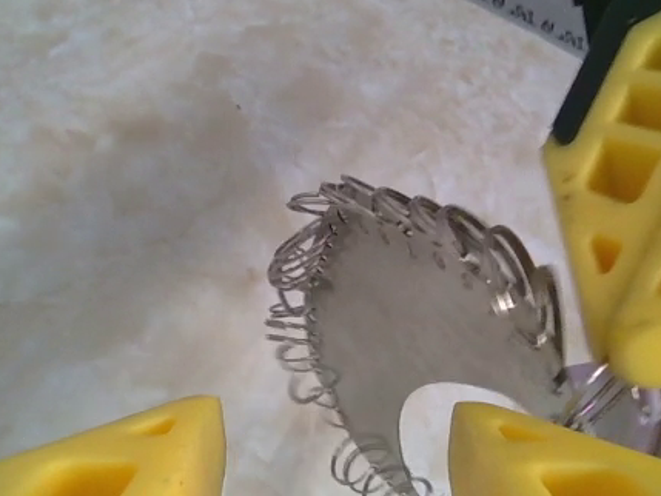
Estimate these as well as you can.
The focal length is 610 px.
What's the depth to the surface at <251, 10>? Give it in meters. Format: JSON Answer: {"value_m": 0.491}
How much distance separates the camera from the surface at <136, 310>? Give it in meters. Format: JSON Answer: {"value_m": 0.325}
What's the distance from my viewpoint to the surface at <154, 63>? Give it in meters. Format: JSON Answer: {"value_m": 0.431}
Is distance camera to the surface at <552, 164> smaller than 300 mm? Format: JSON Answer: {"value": true}
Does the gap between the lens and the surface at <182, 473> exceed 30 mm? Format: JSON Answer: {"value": true}
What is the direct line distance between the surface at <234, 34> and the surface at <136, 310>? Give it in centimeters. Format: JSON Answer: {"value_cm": 24.8}
